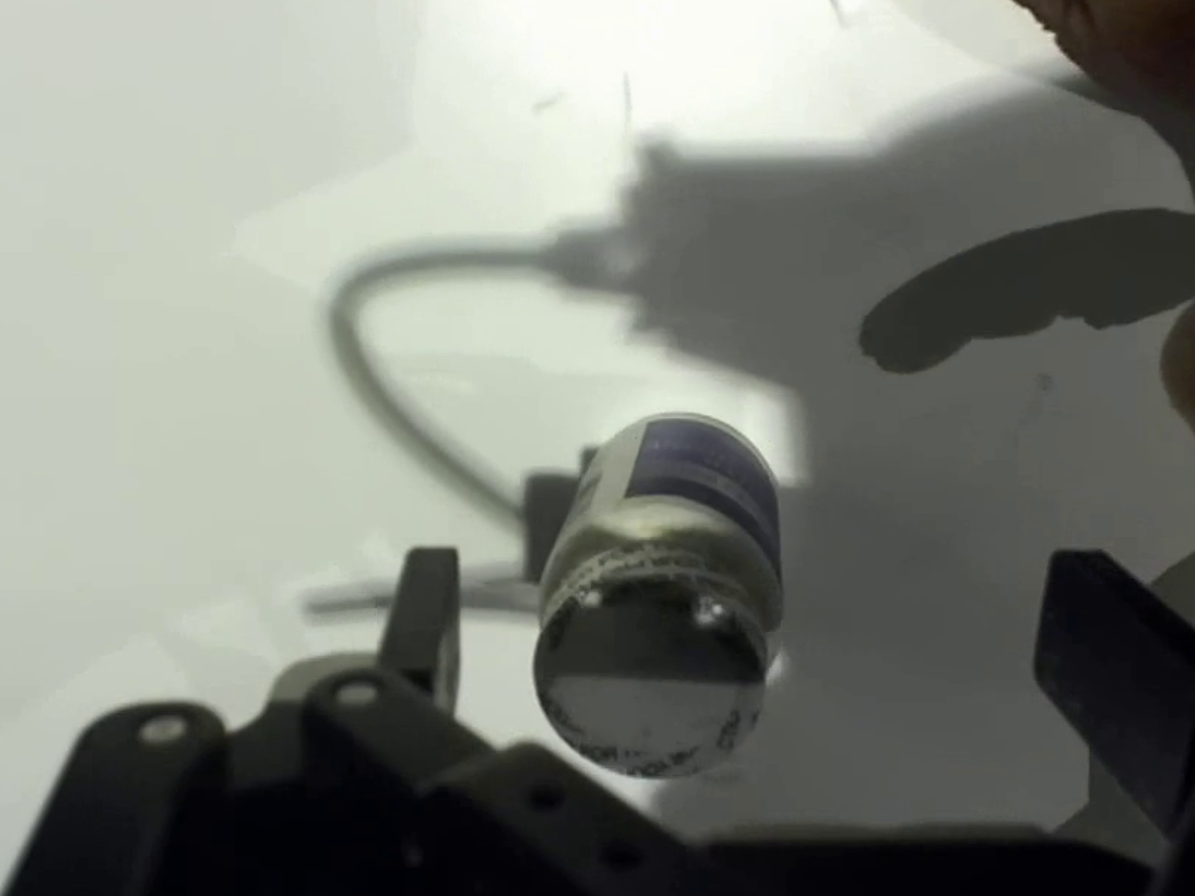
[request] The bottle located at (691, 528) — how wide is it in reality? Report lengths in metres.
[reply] 0.045
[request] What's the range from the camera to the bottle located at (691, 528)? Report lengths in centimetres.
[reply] 19.9
